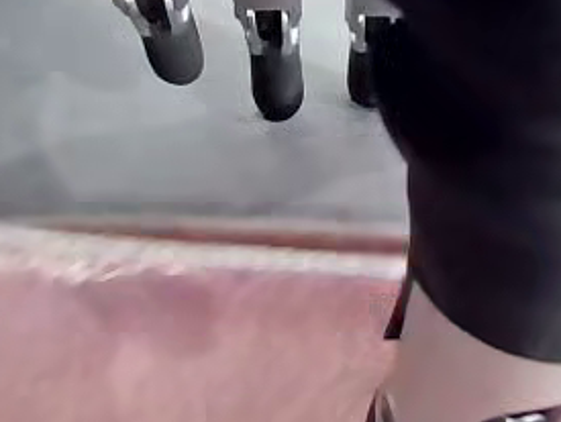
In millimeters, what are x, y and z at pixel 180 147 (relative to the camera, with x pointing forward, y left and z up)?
(147, 23, 15)

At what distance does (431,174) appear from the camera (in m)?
0.064

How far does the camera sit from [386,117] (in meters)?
0.067

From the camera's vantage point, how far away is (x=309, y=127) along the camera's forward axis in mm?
145

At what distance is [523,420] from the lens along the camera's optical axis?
0.277 feet

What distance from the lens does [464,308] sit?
73 mm

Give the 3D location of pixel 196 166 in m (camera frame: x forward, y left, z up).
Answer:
(0.145, 0.019, 0.010)

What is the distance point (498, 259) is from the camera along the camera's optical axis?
0.064 metres

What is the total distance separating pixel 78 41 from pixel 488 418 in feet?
0.412

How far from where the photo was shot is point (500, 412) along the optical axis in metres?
0.083

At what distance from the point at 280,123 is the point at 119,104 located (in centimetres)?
3.8

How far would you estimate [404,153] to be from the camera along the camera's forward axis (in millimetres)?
68

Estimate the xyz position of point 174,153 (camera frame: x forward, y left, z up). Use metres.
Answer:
(0.146, 0.024, 0.013)

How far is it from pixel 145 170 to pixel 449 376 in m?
0.089

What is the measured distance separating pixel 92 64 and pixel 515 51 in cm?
12.3

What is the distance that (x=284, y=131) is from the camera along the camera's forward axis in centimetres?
14.5
